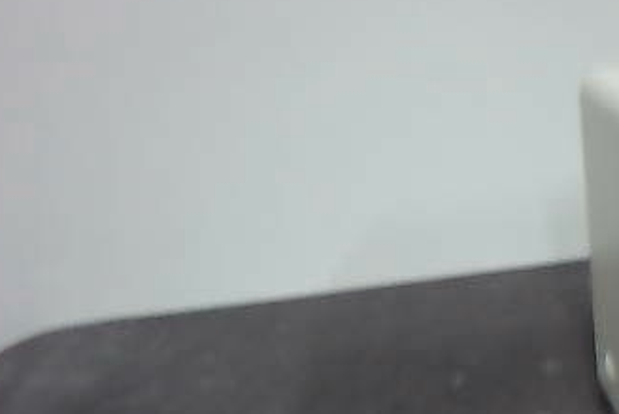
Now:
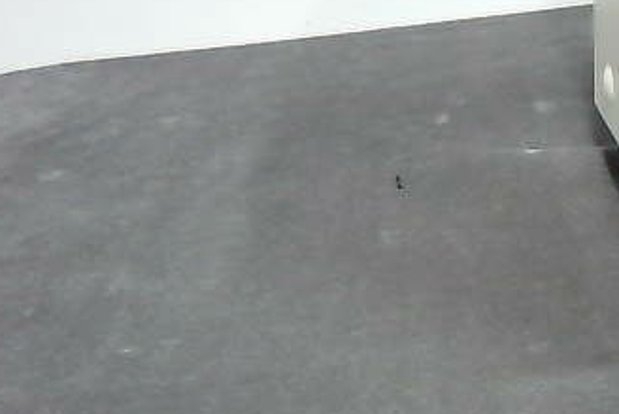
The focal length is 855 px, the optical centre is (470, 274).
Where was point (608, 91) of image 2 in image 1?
[610, 376]
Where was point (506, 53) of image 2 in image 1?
[515, 310]
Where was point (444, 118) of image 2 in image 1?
[460, 379]
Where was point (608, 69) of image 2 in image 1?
[608, 356]
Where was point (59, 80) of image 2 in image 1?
[103, 336]
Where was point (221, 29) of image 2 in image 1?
[254, 285]
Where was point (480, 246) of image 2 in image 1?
out of view
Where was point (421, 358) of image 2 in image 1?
out of view
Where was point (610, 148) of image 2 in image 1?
out of view
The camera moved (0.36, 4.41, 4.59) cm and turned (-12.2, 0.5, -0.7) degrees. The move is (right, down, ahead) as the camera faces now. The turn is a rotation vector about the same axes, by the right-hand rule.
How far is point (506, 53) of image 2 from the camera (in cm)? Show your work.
In image 1: (515, 310)
Lens distortion: small
Without the rotation = (515, 310) rotated by (12.2, -0.5, 0.7) degrees = (509, 127)
Parallax in y = 127 - 53 = 74 px
Pixels from centre = 127 - 274 = -147 px
Depth = (focal length · move down - pixels from centre · move ahead) / parallax = (855 · 4.41 - (-147) · 4.59) / 74 = (3770.55 - (-674.73)) / 74 = 4445.28 / 74 = 60.1 cm
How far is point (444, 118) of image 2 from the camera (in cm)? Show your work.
In image 1: (460, 379)
Lens distortion: small
Without the rotation = (460, 379) rotated by (12.2, -0.5, 0.7) degrees = (452, 196)
Parallax in y = 196 - 118 = 78 px
Pixels from centre = 196 - 274 = -78 px
Depth = (focal length · move down - pixels from centre · move ahead) / parallax = (855 · 4.41 - (-78) · 4.59) / 78 = (3770.55 - (-358.02)) / 78 = 4128.57 / 78 = 52.9 cm
